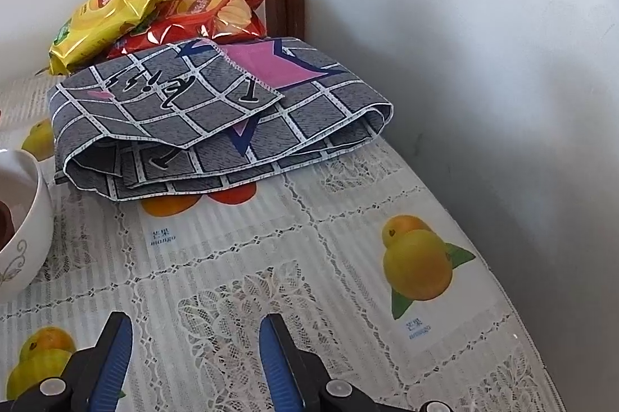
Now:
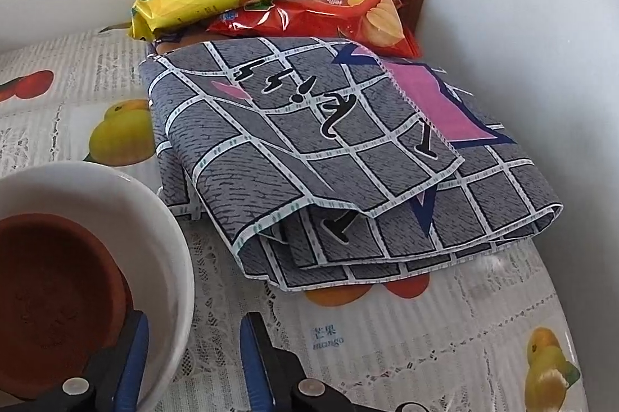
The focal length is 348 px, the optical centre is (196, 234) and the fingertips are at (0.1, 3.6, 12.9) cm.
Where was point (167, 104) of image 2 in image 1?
[53, 111]
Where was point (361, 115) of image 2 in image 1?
[198, 88]
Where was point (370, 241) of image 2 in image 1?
[187, 165]
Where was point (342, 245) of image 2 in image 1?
[162, 170]
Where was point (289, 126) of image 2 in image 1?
[136, 107]
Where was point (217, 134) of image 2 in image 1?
[70, 118]
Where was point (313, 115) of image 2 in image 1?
[158, 97]
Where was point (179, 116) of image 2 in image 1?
[56, 115]
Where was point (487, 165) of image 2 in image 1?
[309, 94]
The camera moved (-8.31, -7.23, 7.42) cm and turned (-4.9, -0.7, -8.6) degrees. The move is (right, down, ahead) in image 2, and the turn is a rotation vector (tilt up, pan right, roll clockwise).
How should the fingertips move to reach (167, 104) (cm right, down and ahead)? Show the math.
In image 1: (53, 111)
Lens distortion: too large to triangulate
Depth ≈ 17.8 cm
Right of the camera ≈ -1.5 cm
Down from the camera ≈ -7.1 cm
Offset = (right, down, depth) − fingertips = (-1.5, -7.1, 17.8) − (0.1, 3.6, 12.9) = (-1.6, -10.7, 4.9) cm
If I closed now, would that point be between the fingertips? no
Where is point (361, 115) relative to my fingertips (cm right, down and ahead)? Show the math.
In image 1: (198, 88)
Lens distortion: too large to triangulate
Depth ≈ 20.1 cm
Right of the camera ≈ 10.9 cm
Down from the camera ≈ -7.9 cm
Offset = (right, down, depth) − fingertips = (10.9, -7.9, 20.1) − (0.1, 3.6, 12.9) = (10.8, -11.5, 7.2) cm
If I closed now, would that point be between the fingertips? no
